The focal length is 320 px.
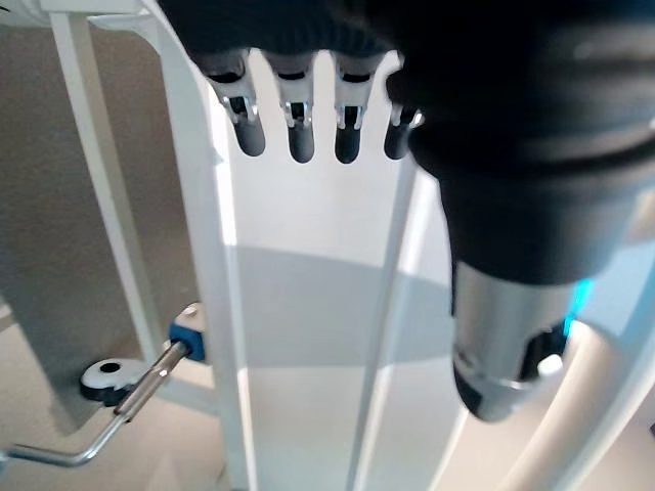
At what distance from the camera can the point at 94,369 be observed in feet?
1.972

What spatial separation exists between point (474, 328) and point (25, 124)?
0.649m

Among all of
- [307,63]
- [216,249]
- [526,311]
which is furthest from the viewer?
[216,249]

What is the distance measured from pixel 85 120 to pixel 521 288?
21.63 inches

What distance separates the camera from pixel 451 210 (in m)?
0.063

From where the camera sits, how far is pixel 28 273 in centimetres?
49.4

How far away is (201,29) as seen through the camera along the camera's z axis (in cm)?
7.4

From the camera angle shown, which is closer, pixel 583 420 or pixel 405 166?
pixel 405 166

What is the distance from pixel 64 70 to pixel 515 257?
22.22 inches

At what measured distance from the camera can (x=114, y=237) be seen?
0.495 m

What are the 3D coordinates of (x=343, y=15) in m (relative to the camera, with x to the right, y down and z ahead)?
(0.002, -0.046, 0.060)

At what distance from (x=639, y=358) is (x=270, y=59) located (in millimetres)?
293

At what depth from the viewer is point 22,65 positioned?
1.449 ft

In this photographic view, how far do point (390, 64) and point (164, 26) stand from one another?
0.467 ft

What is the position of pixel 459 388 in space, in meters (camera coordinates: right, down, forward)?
(0.034, 0.035, 0.088)

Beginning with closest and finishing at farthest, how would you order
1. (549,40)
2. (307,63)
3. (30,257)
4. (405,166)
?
(549,40) → (307,63) → (405,166) → (30,257)

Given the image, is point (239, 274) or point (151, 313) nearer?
point (239, 274)

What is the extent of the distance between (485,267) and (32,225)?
2.133 ft

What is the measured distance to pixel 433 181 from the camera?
0.197 m

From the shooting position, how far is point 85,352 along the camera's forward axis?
59.6 cm

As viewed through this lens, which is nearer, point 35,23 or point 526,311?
point 526,311

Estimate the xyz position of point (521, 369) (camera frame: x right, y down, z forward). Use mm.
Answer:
(42, 24, 72)

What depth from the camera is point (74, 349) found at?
22.75 inches
